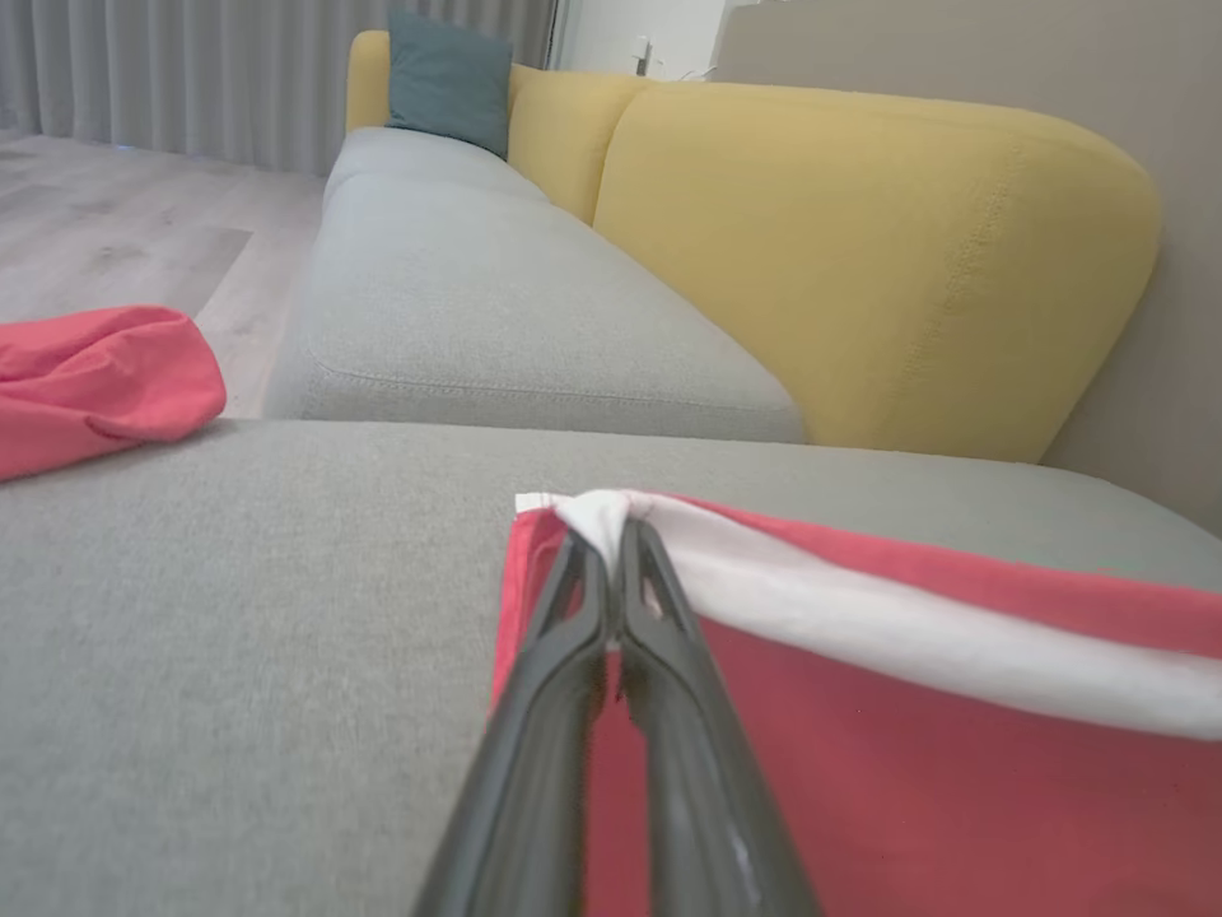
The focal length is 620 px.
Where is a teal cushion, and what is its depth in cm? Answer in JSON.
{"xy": [447, 61], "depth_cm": 229.4}
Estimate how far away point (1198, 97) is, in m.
0.65
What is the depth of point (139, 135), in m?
2.84
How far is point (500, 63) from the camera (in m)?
2.38
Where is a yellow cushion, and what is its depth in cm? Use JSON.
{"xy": [905, 240], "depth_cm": 64.7}
